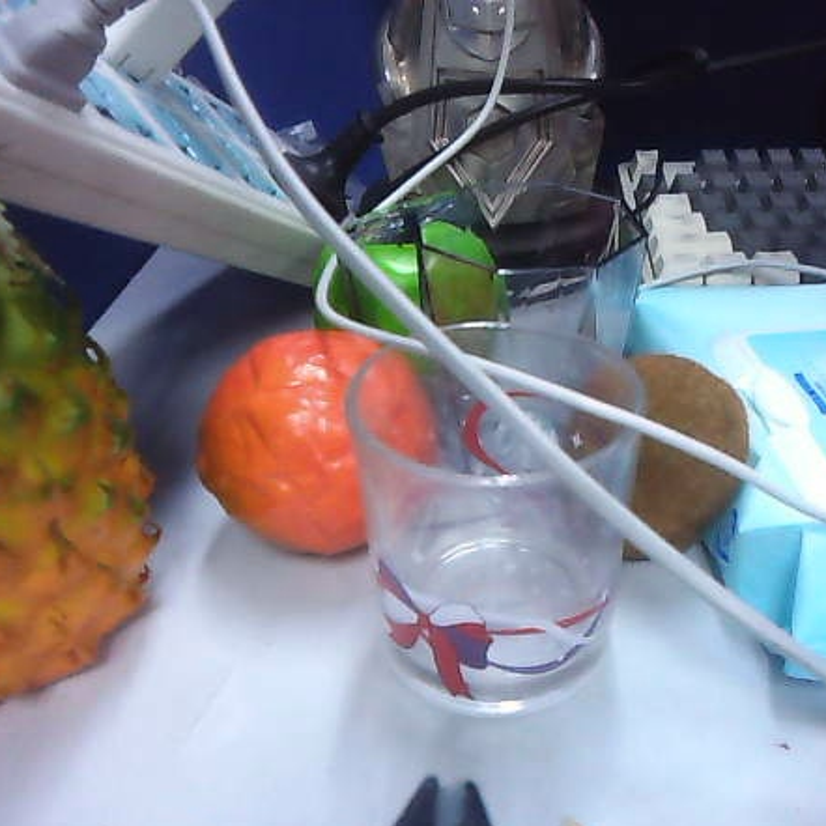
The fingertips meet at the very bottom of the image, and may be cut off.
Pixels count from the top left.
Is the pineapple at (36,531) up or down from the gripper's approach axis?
down
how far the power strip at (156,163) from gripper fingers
0.253 m
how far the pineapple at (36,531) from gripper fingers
0.173 m
